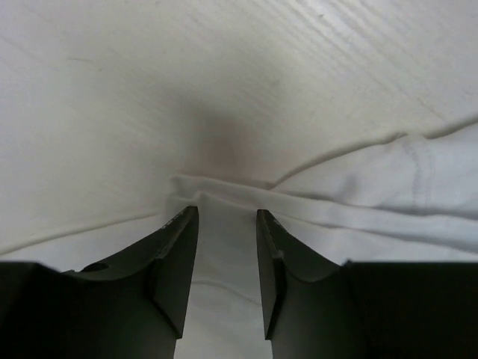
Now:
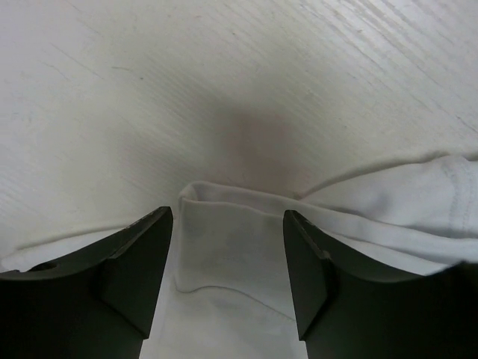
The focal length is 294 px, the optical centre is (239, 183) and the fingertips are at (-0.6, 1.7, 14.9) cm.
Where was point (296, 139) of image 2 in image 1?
[266, 127]
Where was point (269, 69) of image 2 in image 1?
[235, 57]
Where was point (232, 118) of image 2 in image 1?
[201, 110]
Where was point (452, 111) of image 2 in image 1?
[412, 92]
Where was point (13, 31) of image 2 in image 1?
out of view
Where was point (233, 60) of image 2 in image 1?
[197, 49]
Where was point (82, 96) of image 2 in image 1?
[40, 92]
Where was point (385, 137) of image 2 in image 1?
[351, 121]
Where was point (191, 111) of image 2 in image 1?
[159, 105]
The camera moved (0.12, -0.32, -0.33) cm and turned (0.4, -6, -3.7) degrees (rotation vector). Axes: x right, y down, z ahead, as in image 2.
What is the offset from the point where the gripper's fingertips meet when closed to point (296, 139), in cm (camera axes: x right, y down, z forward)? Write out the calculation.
In image 1: (266, 127)
Lens distortion: small
With the camera's turn undone = (266, 127) rotated by (-0.4, 6, 3.7) degrees = (301, 131)
Shift in y = 131 − 139 = -8 px, too small to triangulate
Depth ≈ 14.7 cm
Right of the camera = (x − centre x) × depth ÷ focal length = (296 − 239) × 14.7 ÷ 294 = 2.9 cm
Down from the camera = (y − centre y) × depth ÷ focal length = (139 − 183) × 14.7 ÷ 294 = -2.2 cm
From the fingertips = (right, down, depth) − fingertips = (2.9, -2.2, 14.7) − (-0.6, 1.7, 14.9) = (3.5, -3.9, -0.2) cm
Between the fingers? no
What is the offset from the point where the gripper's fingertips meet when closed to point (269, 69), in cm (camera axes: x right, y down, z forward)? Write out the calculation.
In image 1: (235, 57)
Lens distortion: small
With the camera's turn undone = (235, 57) rotated by (-0.4, 6, 3.7) degrees = (274, 60)
Shift in y = 60 − 69 = -9 px, too small to triangulate
Depth ≈ 13.5 cm
Right of the camera = (x − centre x) × depth ÷ focal length = (269 − 239) × 13.5 ÷ 294 = 1.4 cm
Down from the camera = (y − centre y) × depth ÷ focal length = (69 − 183) × 13.5 ÷ 294 = -5.2 cm
From the fingertips = (right, down, depth) − fingertips = (1.4, -5.2, 13.5) − (-0.6, 1.7, 14.9) = (2.0, -6.9, -1.4) cm
Between the fingers? no
